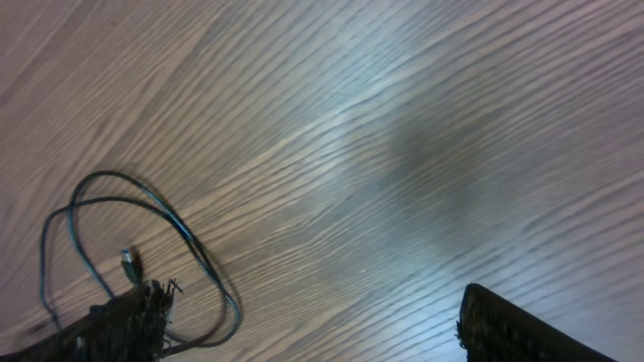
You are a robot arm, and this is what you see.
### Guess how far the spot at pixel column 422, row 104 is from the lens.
10.3 in

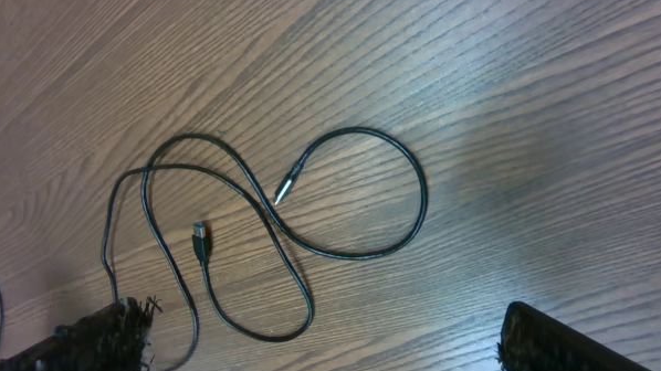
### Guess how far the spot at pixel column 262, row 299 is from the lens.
14.1 in

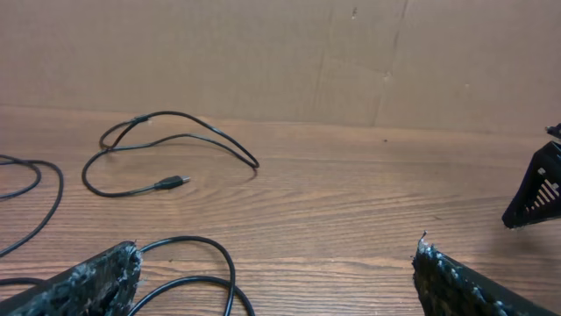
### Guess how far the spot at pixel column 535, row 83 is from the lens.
25.6 in

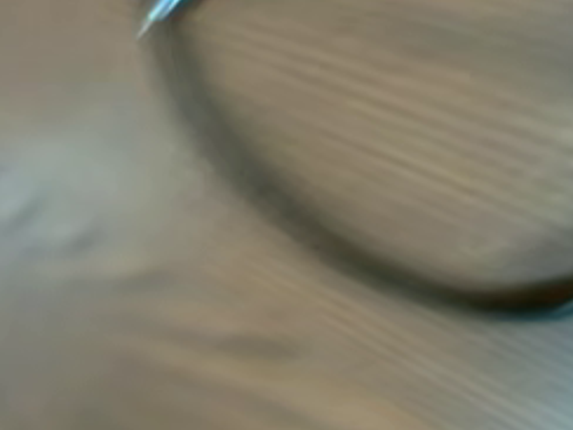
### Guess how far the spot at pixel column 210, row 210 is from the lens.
8.0 in

